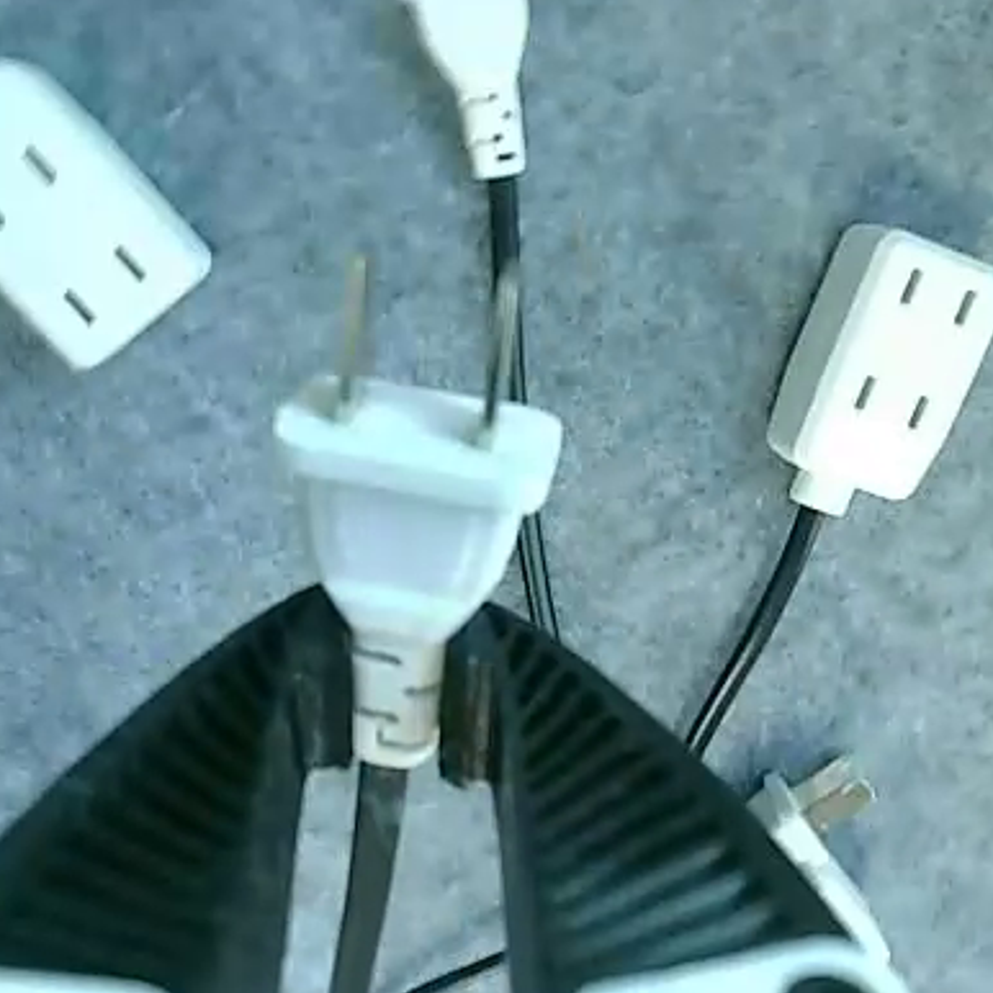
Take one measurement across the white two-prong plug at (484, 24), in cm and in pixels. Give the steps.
Actual size ≈ 2.0 cm
Endpoints: (416, 21), (527, 26)
Size in the image = sqrt((527 - 416)^2 + (26 - 21)^2) = 111 px
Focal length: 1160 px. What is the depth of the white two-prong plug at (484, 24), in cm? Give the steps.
Depth = focal length * actual size / size in the image = 1160 * 2.0 / 111 = 20.9 cm
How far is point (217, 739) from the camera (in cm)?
10.2
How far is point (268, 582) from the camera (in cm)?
24.0
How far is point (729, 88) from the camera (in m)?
0.226
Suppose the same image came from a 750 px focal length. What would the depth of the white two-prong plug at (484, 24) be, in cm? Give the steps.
Depth = focal length * actual size / size in the image = 750 * 2.0 / 111 = 13.5 cm
